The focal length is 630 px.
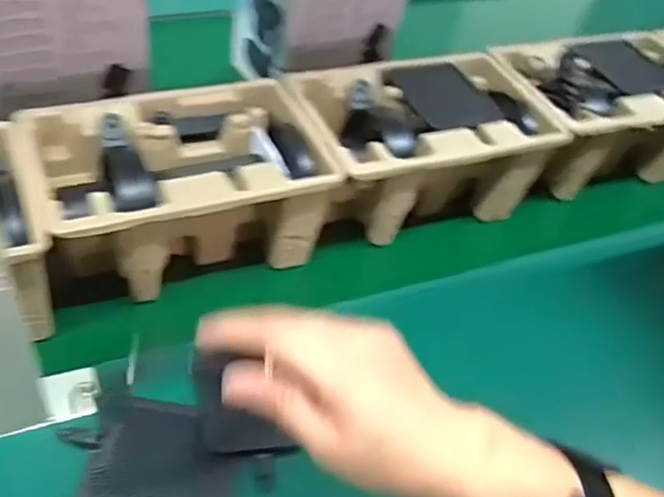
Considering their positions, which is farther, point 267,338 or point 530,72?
point 530,72

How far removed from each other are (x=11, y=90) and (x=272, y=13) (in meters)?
0.28

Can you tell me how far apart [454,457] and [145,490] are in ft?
0.77

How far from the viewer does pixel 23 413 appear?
0.39 metres

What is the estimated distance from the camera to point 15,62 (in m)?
0.51

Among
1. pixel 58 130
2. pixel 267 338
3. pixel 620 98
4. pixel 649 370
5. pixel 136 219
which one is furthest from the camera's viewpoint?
pixel 620 98

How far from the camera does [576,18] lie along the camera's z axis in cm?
254.4

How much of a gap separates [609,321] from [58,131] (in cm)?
51.9

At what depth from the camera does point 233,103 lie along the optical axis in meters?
0.55

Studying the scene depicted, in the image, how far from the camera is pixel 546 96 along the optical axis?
62.8cm

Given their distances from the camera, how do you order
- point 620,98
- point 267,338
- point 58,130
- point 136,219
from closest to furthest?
point 267,338
point 136,219
point 58,130
point 620,98

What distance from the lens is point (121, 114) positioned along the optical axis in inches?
19.88

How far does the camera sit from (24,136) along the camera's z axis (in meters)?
0.46

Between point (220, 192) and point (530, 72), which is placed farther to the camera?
point (530, 72)

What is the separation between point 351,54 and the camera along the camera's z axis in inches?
28.55

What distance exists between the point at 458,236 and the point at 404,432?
39.6 centimetres

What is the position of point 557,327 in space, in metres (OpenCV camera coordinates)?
(0.218, 0.079, 0.629)

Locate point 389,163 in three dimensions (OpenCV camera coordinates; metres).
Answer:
(0.044, -0.067, 0.515)

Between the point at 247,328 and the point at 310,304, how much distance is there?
1.088 ft

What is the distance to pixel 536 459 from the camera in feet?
1.00

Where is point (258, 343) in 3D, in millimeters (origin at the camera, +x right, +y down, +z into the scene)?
(-35, 45, 291)

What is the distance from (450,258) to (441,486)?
0.39 m

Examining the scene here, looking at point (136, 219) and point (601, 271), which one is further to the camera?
point (601, 271)
